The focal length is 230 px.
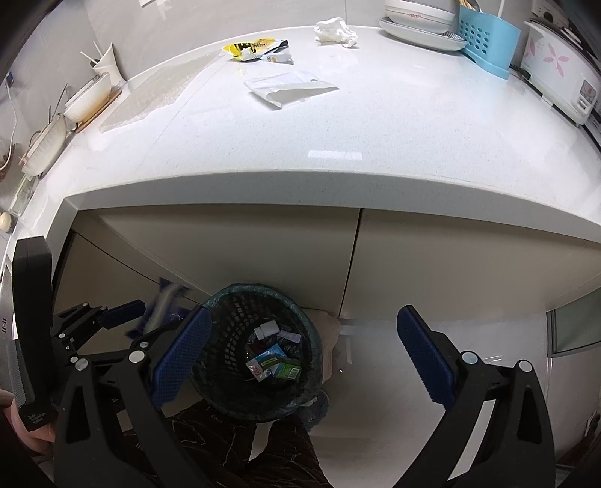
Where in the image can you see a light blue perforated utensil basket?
(488,39)

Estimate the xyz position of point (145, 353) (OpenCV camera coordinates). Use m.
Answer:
(-0.058, 0.039, 0.062)

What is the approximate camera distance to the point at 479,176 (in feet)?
0.42

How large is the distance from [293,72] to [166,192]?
181 millimetres

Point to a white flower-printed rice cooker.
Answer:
(559, 71)

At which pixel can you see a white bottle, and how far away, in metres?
(266, 330), 0.615 metres

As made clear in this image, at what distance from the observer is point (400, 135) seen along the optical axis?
0.15 metres

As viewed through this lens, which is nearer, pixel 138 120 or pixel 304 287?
pixel 138 120

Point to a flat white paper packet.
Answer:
(289, 88)

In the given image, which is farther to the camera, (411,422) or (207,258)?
(411,422)

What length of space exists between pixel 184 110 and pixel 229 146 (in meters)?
0.13

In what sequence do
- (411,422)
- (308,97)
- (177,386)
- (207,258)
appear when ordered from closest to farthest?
1. (177,386)
2. (308,97)
3. (207,258)
4. (411,422)

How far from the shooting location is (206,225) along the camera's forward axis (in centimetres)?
26.7

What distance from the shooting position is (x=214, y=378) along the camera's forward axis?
41.8cm

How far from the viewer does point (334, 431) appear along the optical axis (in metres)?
0.69

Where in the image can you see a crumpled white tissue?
(334,32)

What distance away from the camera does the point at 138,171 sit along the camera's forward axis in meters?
0.17

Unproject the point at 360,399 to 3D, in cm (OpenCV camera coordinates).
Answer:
(21.1, 59.8, 73.1)

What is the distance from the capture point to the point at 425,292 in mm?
391

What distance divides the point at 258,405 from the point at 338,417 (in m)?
0.53

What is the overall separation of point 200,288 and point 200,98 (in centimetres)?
57.3

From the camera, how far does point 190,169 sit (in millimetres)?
156

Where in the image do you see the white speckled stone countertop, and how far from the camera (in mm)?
(375, 124), 157 mm
